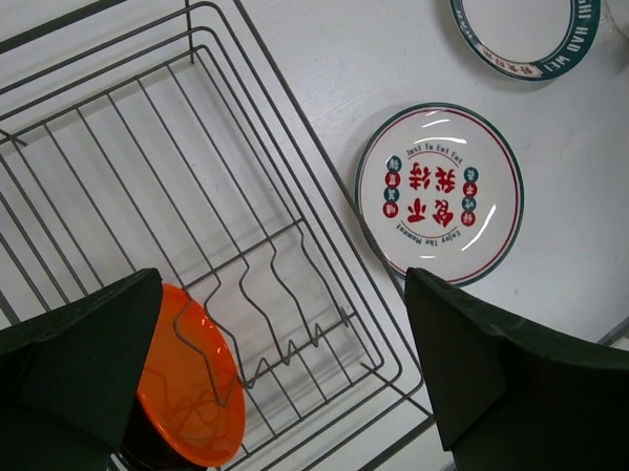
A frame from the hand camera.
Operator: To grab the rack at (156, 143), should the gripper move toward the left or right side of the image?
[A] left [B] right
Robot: [A]
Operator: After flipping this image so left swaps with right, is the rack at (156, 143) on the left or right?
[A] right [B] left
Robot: [A]
